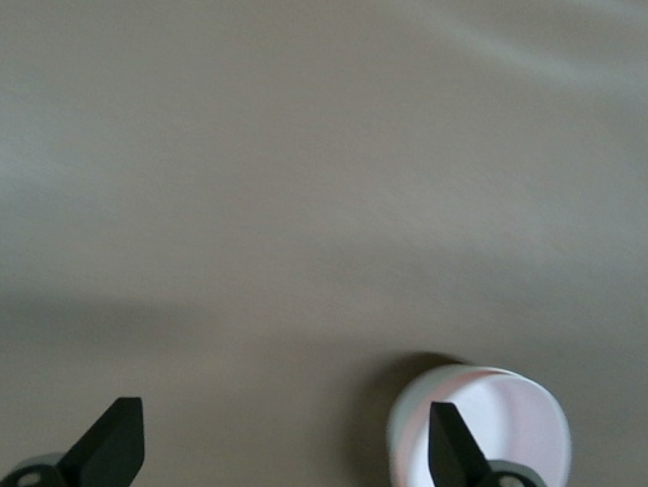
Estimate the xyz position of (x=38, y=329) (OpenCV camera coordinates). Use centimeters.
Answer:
(-17.6, 5.3, 29.4)

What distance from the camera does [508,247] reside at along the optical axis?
0.349m

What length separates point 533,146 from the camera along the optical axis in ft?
1.149

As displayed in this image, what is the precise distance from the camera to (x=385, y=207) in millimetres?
332

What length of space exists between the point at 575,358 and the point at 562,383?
0.021 m

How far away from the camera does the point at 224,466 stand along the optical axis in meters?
0.317

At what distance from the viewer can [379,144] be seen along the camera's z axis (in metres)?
0.330

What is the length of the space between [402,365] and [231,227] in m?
0.151

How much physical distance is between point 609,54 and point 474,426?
0.940ft

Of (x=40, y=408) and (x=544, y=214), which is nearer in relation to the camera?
(x=40, y=408)

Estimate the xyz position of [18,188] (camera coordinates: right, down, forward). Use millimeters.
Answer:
(-186, -33, 290)

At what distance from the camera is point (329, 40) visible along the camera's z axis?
322mm

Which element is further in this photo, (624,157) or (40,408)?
(624,157)

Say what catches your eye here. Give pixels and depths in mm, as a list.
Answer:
- white bowl [412,447]: 292 mm

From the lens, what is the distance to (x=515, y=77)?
1.138 feet

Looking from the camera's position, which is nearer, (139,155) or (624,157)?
(139,155)

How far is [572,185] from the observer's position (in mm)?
357

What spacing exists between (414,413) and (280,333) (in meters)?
0.098
